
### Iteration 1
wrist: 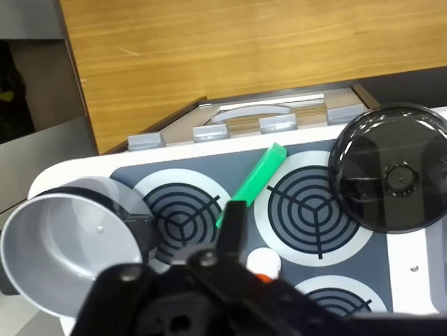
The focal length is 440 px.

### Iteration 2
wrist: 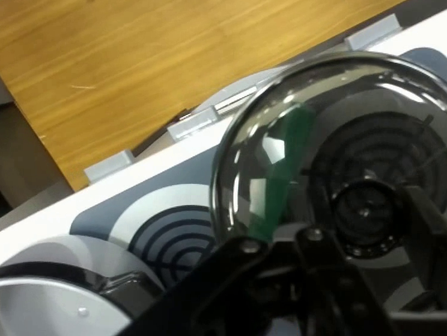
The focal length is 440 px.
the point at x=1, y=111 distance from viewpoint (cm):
105
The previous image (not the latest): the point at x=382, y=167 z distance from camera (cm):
37
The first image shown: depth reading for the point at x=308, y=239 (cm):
42
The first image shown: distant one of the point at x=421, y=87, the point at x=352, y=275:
point at x=421, y=87
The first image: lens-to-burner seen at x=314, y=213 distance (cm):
42
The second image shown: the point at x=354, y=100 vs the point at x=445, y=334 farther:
point at x=354, y=100
